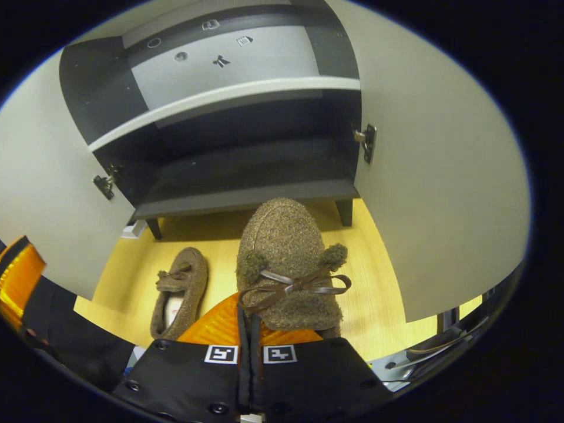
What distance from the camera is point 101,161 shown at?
21.2 centimetres

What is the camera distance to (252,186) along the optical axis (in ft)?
1.119

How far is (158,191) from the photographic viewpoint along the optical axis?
0.360m

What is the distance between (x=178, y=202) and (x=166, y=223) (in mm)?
174

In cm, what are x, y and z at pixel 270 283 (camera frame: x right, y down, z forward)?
(-0.6, 5.1, 10.9)

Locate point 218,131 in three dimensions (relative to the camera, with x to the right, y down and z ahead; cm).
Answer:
(-16.5, -25.2, 45.1)

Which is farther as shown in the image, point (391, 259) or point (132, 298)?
point (132, 298)

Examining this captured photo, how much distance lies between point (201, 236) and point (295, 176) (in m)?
0.262

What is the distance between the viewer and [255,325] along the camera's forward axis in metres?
0.085

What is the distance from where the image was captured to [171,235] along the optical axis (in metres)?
0.412

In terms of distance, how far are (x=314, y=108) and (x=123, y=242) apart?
691 mm

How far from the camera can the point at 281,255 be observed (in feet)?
0.404

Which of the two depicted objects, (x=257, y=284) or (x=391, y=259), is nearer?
(x=257, y=284)

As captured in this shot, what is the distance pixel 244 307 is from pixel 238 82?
51.9 cm

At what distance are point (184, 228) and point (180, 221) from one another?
3.5 centimetres

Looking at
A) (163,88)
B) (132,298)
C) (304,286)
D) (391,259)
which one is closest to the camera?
(304,286)

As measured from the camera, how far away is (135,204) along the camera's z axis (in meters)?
0.316

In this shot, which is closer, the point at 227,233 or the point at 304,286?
the point at 304,286

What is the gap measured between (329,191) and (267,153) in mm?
203

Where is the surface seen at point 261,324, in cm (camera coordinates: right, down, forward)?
(-0.9, 7.3, 9.0)

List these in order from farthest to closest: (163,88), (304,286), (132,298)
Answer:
(163,88) > (132,298) > (304,286)

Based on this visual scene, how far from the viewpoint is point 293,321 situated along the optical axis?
0.293ft

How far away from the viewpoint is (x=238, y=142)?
0.484 metres
